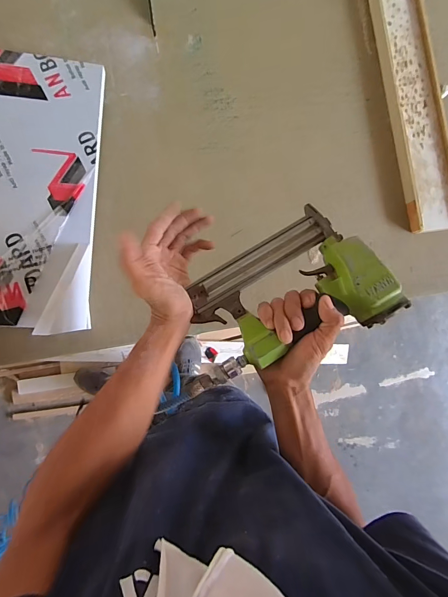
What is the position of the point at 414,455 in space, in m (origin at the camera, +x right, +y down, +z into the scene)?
(0.848, 0.701, 1.439)

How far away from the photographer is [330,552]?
0.257m

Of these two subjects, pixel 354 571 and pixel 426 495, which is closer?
pixel 354 571

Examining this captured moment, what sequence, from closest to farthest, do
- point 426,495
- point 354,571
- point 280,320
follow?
point 354,571, point 280,320, point 426,495

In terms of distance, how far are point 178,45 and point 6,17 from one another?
33.4 centimetres

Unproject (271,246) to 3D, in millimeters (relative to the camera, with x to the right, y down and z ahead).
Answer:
(61, -66, 412)

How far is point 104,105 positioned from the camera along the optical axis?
2.045 feet

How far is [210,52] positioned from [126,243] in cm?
56.4

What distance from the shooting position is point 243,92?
2.246ft

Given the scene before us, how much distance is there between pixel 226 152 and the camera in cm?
68.3

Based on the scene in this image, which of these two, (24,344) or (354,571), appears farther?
(24,344)

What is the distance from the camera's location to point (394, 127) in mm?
716

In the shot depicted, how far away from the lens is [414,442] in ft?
4.777

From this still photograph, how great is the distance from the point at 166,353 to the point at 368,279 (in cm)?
25.1

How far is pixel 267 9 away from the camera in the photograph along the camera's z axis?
2.281ft

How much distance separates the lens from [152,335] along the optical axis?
1.243 feet

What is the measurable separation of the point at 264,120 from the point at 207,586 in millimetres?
751

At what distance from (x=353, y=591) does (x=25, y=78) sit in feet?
2.720

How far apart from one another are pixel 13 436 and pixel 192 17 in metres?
1.471

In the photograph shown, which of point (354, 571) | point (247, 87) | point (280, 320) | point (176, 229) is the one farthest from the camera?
point (247, 87)

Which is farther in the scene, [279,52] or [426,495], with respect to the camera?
[426,495]

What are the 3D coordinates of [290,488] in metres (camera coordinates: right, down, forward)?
(0.068, 0.196, 0.333)

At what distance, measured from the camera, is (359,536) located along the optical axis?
28.3cm
